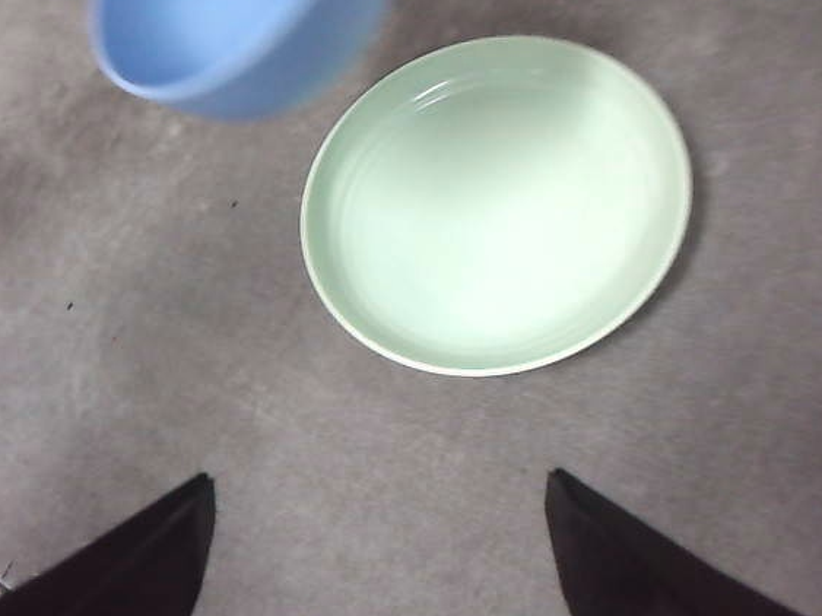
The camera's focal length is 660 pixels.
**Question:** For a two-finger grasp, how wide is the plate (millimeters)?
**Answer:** about 200 mm

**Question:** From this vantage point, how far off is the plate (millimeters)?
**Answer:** about 366 mm

